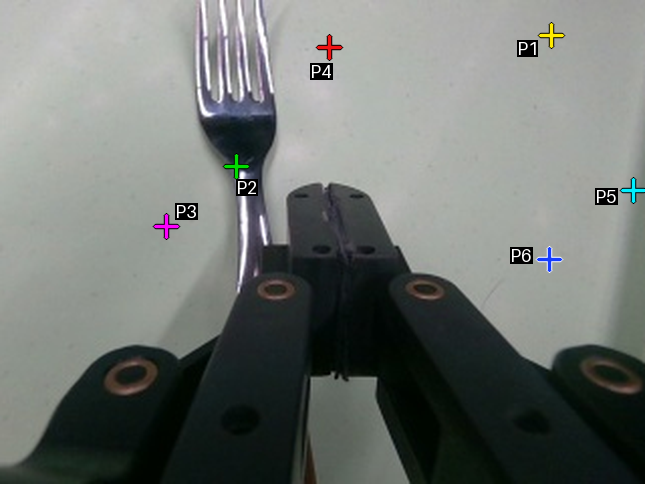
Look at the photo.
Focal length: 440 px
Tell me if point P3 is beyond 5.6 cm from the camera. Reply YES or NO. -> YES
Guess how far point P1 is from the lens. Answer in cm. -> Around 18.3 cm
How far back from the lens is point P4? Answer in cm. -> Around 15.3 cm
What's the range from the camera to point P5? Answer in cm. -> Around 16.6 cm
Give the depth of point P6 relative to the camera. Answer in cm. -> Around 14.7 cm
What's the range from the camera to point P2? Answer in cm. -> Around 12.9 cm
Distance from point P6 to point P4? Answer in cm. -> Around 10.3 cm
